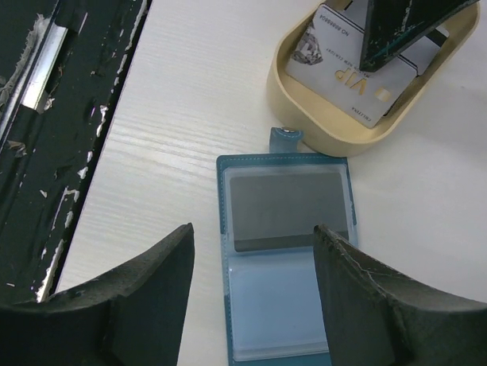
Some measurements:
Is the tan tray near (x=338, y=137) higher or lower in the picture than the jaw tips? higher
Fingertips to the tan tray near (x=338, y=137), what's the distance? 12.4cm
